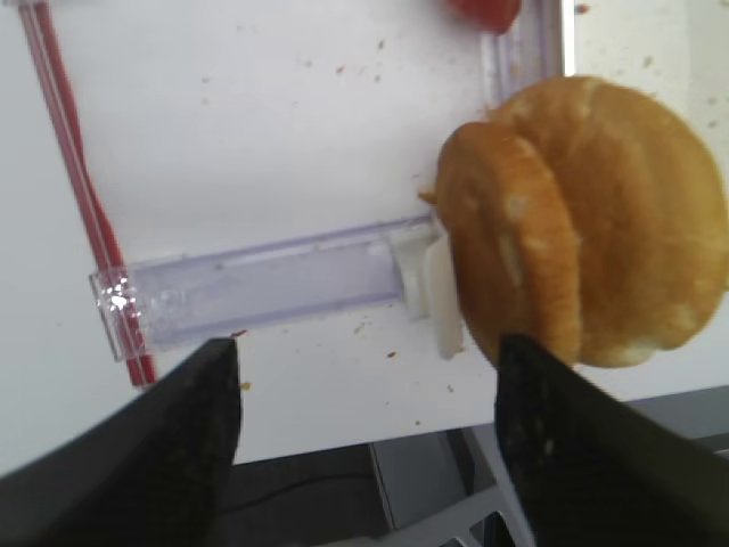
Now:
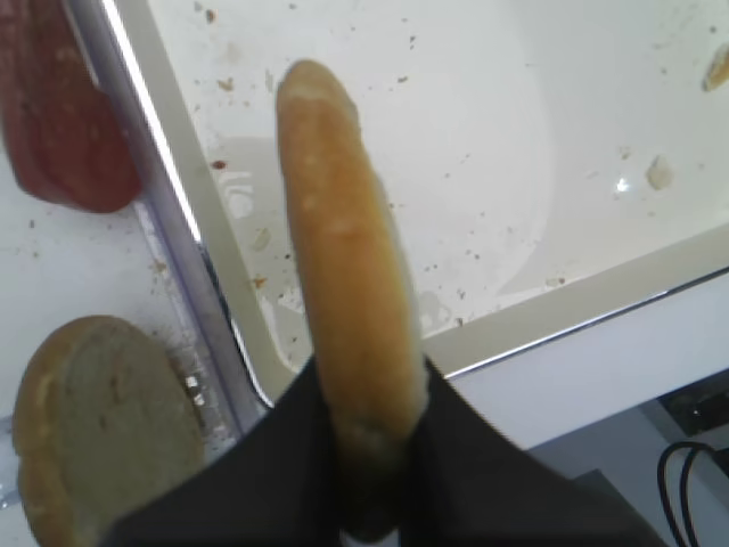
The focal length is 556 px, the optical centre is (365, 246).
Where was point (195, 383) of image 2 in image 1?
hidden
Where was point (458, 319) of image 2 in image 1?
out of view
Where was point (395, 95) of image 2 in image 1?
out of view
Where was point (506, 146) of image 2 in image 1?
out of view
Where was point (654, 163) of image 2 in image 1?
out of view
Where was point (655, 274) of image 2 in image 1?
out of view
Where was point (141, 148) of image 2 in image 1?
out of view
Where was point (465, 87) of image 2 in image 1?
out of view
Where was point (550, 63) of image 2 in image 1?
out of view
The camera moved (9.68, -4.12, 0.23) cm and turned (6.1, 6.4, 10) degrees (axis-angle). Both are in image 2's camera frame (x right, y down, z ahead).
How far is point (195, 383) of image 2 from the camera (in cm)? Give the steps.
Same point in image 1: hidden, so can't triangulate
Estimated depth ≈ 22.8 cm
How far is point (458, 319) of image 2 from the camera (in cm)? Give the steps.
Same point in image 1: out of view, so can't triangulate
Estimated depth ≈ 24.6 cm
